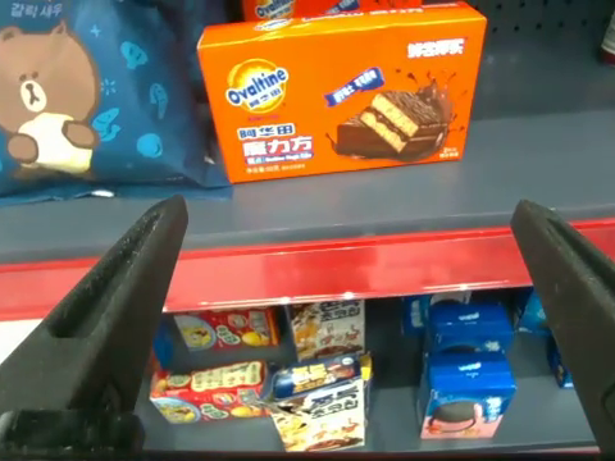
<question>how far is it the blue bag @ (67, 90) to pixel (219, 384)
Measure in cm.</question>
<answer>Estimated: 39.0cm.</answer>
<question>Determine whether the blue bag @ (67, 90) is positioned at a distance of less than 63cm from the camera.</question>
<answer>Yes.</answer>
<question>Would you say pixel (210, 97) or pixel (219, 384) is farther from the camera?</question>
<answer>Pixel (219, 384) is the more distant one.</answer>
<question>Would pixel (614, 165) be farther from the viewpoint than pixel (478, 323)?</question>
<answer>No.</answer>
